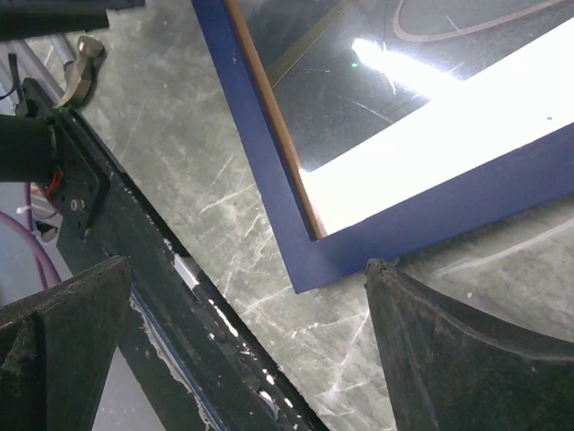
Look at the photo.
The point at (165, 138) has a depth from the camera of 287 mm.
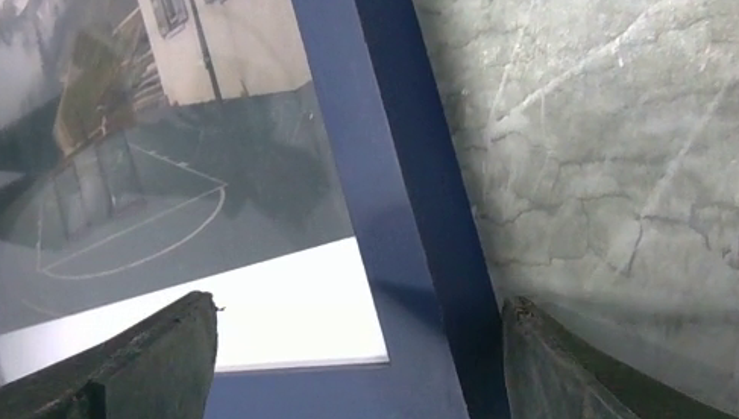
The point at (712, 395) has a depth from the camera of 123 mm.
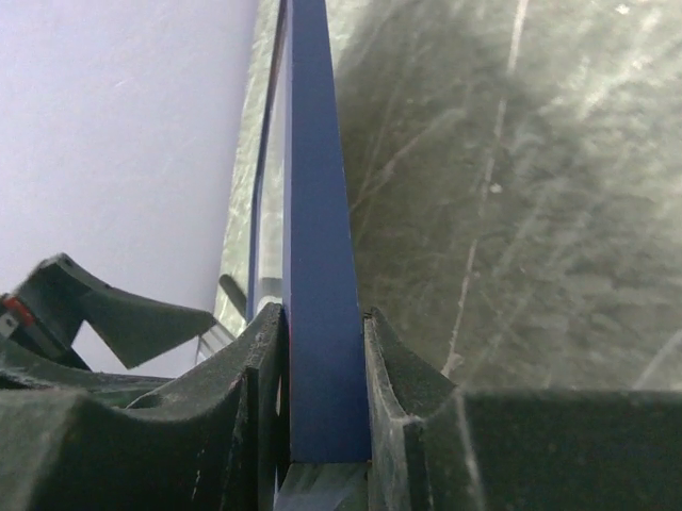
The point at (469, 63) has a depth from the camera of 343 mm.
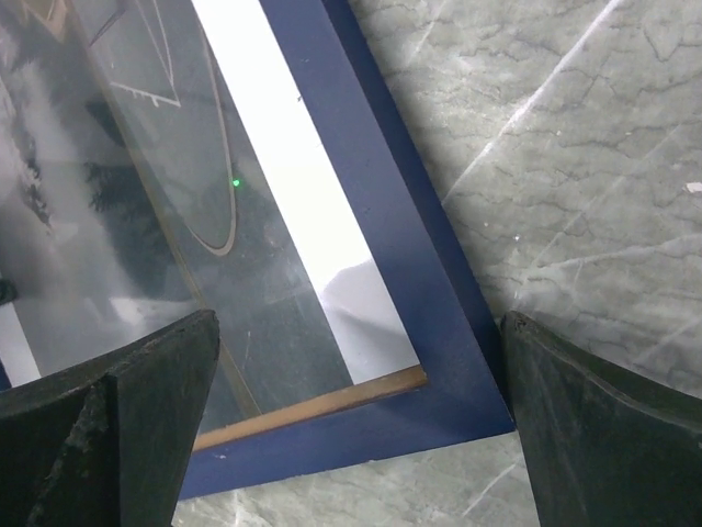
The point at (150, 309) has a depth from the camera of 239 mm.
